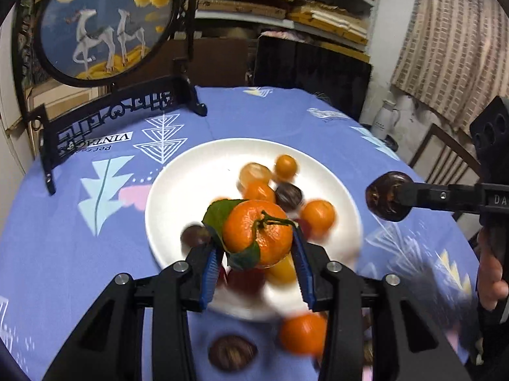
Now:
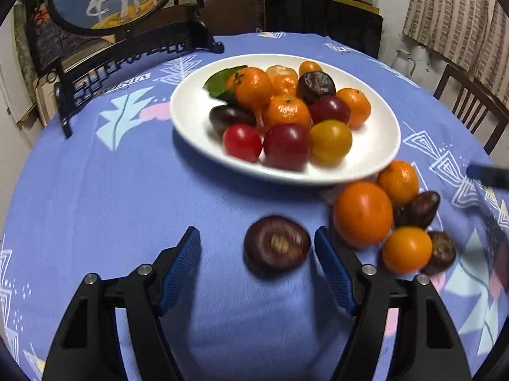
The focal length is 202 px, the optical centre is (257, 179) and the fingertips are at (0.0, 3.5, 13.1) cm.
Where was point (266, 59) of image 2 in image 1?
[244, 146]
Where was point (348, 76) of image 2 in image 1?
[322, 169]
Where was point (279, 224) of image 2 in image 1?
[234, 342]
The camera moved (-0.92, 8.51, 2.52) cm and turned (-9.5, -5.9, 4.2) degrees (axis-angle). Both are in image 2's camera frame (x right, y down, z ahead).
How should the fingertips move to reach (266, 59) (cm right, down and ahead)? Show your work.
Same point in image 1: (244, 146)
Lens distortion: too large to triangulate
Depth ~ 27.7 cm
Right of the camera ~ 1.5 cm
Down from the camera ~ -19.0 cm
From the fingertips = (right, down, depth) - fingertips = (1.5, -19.0, 27.7) - (0.0, 3.5, 13.1) = (1.5, -22.5, 14.6) cm
Between the fingers? no
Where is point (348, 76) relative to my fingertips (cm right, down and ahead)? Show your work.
Same point in image 1: (322, 169)
Lens distortion: too large to triangulate
Depth ~ 25.1 cm
Right of the camera ~ 13.7 cm
Down from the camera ~ -15.6 cm
From the fingertips = (right, down, depth) - fingertips = (13.7, -15.6, 25.1) - (0.0, 3.5, 13.1) = (13.7, -19.1, 12.0) cm
Between the fingers? no
